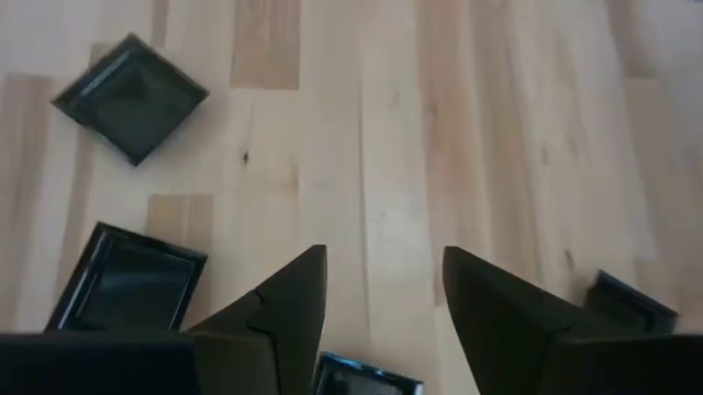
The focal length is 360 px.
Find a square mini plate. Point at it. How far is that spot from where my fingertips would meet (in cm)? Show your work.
Where the fingertips would meet: pixel (386, 260), depth ≈ 10.9 cm
Square mini plate: pixel (133, 98), depth ≈ 21.8 cm
Ahead = object depth − fingertip depth = 21.8 − 10.9 = 10.9 cm
Right of the fingertips ≈ -14.4 cm
Down from the fingertips ≈ -8.1 cm
Straight-line distance = √(ahead² + right² + down²) = √(10.9² + (-14.4)² + (-8.1)²) = 19.8 cm
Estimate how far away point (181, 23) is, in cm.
24.6
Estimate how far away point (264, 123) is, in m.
0.239
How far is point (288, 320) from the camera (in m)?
0.066
